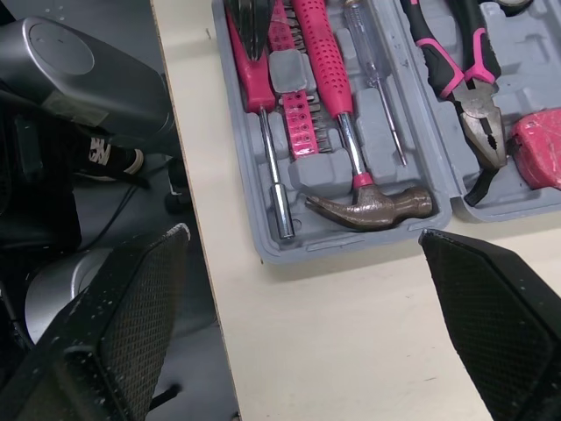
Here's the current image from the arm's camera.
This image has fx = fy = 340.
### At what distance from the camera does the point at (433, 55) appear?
22.8 cm

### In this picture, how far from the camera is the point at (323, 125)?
22.3 cm

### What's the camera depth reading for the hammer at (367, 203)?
20.3 cm

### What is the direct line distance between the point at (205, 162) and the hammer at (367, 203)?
10.8 cm

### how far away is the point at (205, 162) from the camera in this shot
22.7 cm

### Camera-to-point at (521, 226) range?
21.9 cm

